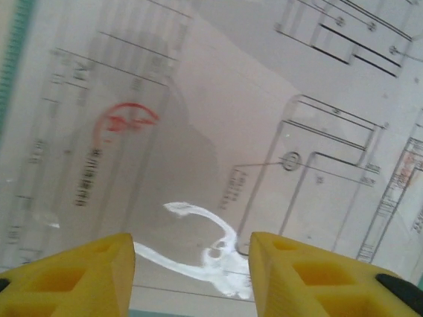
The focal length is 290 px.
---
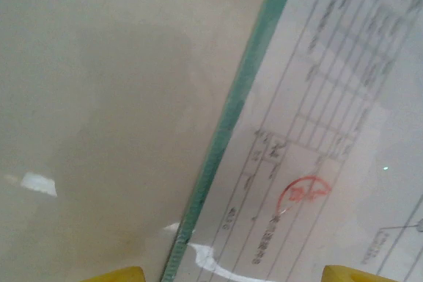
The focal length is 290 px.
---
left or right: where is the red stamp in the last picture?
right
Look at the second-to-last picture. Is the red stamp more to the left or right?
left
